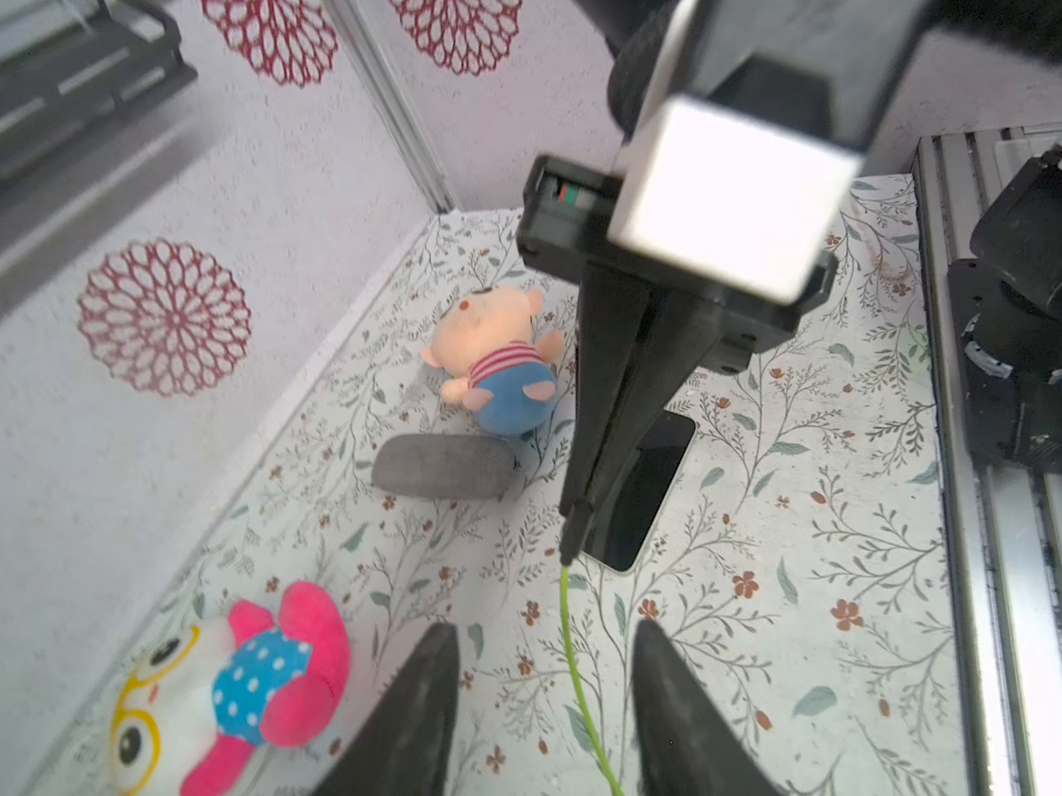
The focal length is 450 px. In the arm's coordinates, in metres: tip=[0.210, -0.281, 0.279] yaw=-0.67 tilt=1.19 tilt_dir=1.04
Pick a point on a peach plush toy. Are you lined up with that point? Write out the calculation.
Peach plush toy: pixel (503, 378)
Going straight down, the gripper lands at: (691, 740)
Error right in the picture ≈ -0.121 m
Error up in the picture ≈ 0.266 m
Picture right, in the arm's axes = (cos(yaw), sin(yaw)) = (cos(-0.67), sin(-0.67)) = (0.784, -0.621)
Picture up, in the arm's axes = (-sin(yaw), cos(yaw)) = (0.621, 0.784)
Move = error right × picture right + error up × picture up = -0.121 × (0.784, -0.621) + 0.266 × (0.621, 0.784) = (0.070, 0.284) m
Goal = tip + move = (0.210, -0.281) + (0.070, 0.284) = (0.280, 0.003) m
Distance to move = √(0.070² + 0.284²) = 0.292 m
Lined up (within 0.02 m)? 0.292 ≥ 0.02, so no
